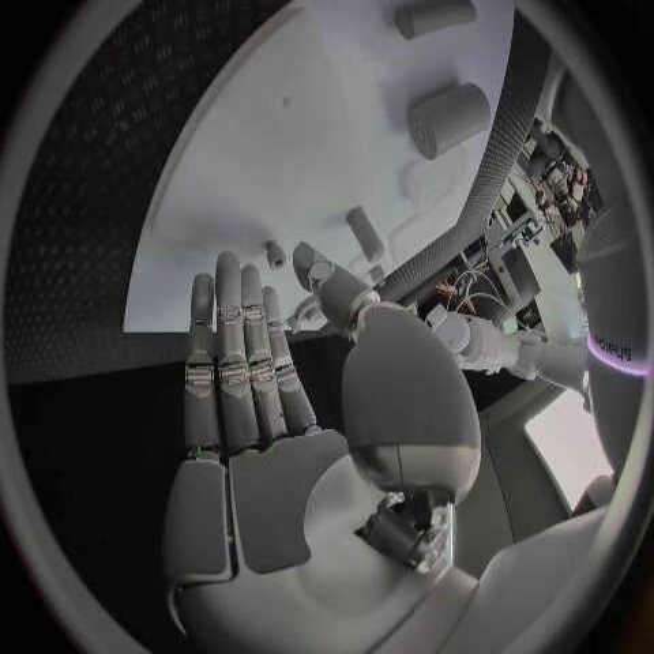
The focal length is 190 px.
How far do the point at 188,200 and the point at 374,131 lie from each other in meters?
0.124

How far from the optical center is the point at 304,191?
0.119 meters

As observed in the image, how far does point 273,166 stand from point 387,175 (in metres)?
0.102

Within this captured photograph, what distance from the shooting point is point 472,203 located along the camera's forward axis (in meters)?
0.265

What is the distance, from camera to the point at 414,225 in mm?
232

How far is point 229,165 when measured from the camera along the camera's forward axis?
0.079m

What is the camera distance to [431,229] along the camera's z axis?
269 millimetres

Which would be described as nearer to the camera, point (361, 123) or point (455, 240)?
point (361, 123)

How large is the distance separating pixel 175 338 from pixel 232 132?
20.8 cm

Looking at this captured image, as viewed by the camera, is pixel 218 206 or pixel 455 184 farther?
pixel 455 184

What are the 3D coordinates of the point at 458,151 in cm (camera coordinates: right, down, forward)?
(15.0, -15.3, 13.2)

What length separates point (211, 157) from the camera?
7.0 centimetres

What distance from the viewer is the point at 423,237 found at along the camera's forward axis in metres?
0.285

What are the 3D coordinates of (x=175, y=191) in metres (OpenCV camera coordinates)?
(-0.080, -0.059, 0.071)

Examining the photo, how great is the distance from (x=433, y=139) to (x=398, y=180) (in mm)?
68

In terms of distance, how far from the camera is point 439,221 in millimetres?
258

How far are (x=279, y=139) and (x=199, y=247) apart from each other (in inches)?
3.16

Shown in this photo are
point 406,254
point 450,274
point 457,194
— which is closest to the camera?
point 457,194

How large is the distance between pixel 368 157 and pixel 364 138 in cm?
1.6

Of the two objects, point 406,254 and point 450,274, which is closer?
point 406,254

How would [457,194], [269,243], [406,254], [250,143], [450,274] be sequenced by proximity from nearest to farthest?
[250,143] < [269,243] < [457,194] < [406,254] < [450,274]

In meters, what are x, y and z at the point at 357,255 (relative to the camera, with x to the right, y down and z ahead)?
(0.048, -0.075, 0.235)

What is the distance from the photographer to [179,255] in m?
0.104
